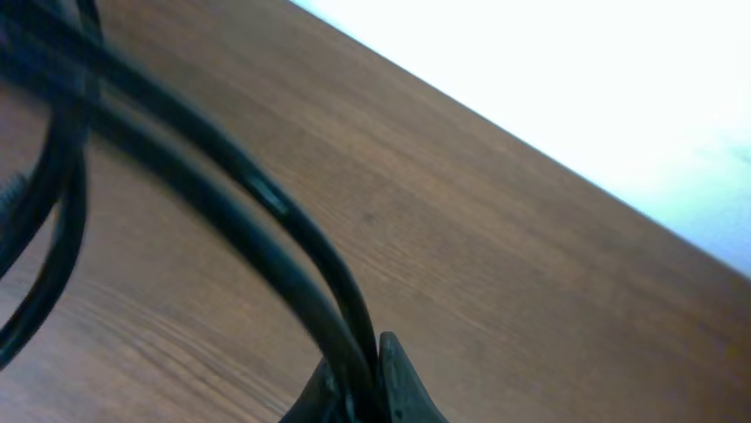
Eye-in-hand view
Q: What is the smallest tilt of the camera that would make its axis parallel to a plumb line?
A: 24 degrees
